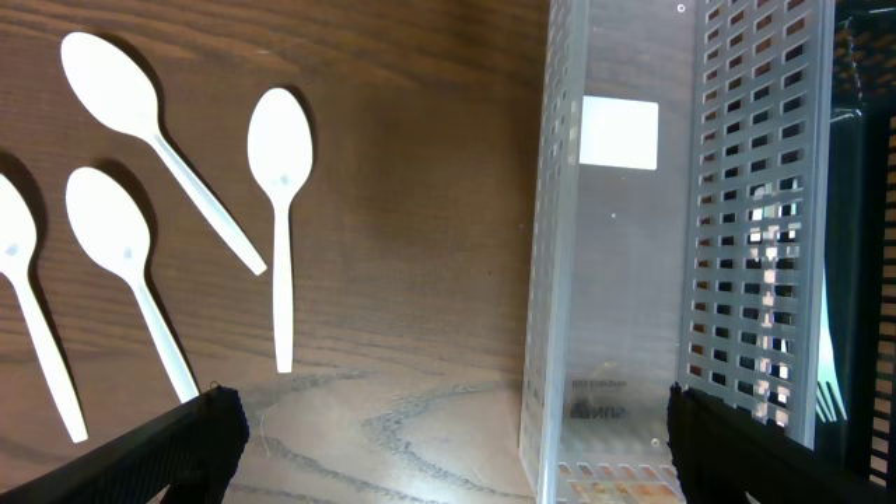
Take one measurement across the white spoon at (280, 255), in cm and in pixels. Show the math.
Actual span ≈ 17.3 cm
Edge pixels: (280, 88), (280, 371)
Span in the image = 371 - 88 = 283 px
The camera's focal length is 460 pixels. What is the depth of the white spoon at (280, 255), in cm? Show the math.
Depth = focal length · actual span / span in the image = 460 · 17.3 / 283 = 28.1 cm
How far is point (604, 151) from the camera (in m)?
0.299
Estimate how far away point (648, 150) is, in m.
0.303
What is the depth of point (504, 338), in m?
0.292
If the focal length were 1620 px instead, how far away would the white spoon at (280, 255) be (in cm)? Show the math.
Depth = focal length · actual span / span in the image = 1620 · 17.3 / 283 = 99.0 cm
